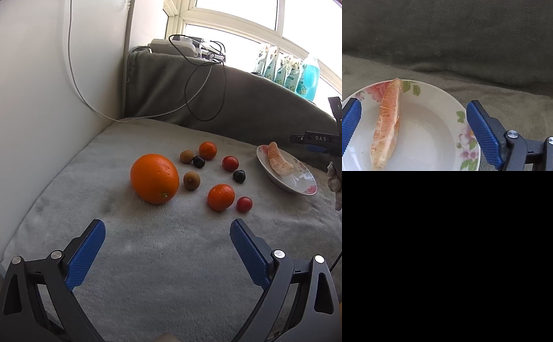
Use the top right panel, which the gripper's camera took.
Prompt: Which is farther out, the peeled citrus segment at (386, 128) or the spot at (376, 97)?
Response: The spot at (376, 97)

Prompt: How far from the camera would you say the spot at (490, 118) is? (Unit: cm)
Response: 9.5cm

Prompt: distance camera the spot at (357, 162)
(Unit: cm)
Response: 15.2cm

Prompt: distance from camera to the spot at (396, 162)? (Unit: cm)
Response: 16.7cm

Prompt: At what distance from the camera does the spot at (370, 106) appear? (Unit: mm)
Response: 186mm

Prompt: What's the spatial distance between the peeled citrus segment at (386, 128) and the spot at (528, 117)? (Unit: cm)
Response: 19.8cm

